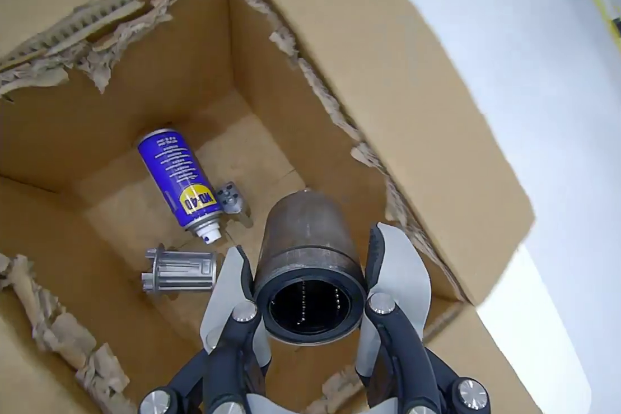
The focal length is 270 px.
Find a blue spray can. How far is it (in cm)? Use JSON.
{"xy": [180, 179], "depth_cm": 26.1}
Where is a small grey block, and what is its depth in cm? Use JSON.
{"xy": [230, 195], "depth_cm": 29.7}
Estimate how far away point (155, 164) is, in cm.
25.8
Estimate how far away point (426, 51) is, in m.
0.21
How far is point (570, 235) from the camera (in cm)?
136.1
